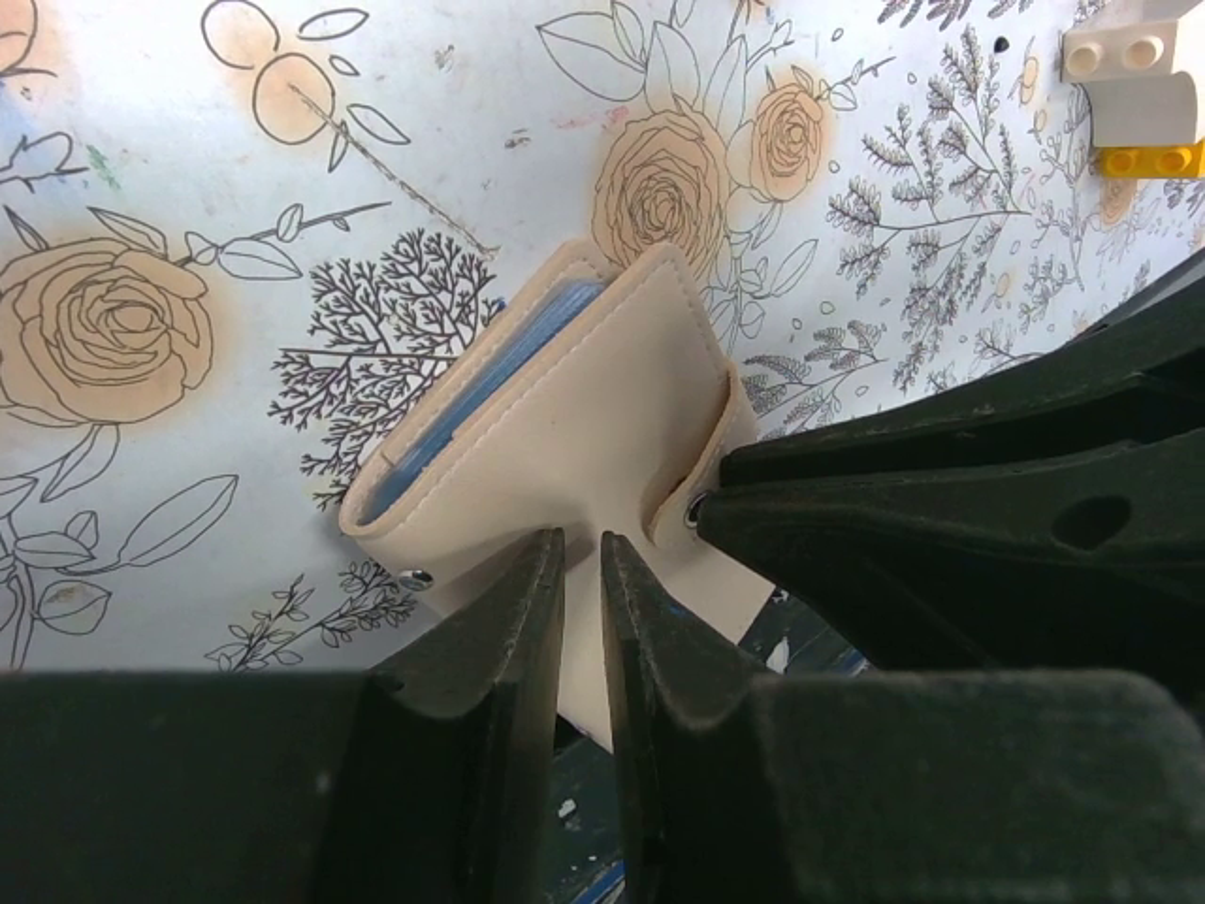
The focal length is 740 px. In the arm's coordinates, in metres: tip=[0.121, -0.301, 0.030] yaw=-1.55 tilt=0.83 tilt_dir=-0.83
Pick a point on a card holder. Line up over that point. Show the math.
Card holder: at (592, 413)
Going straight down, the gripper lands at: (571, 543)
Error right in the picture ≈ 0.004 m
Error up in the picture ≈ 0.027 m
Picture right, in the arm's axes = (cos(yaw), sin(yaw)) = (cos(-1.55), sin(-1.55)) = (0.021, -1.000)
Picture up, in the arm's axes = (-sin(yaw), cos(yaw)) = (1.000, 0.021)
Move = error right * picture right + error up * picture up = 0.004 * (0.021, -1.000) + 0.027 * (1.000, 0.021) = (0.027, -0.003) m
Goal = tip + move = (0.121, -0.301) + (0.027, -0.003) = (0.148, -0.304) m
Length of the move = sqrt(0.027^2 + (-0.003)^2) = 0.027 m
Lined up to begin with (within 0.02 m)? 0.027 >= 0.02, so no
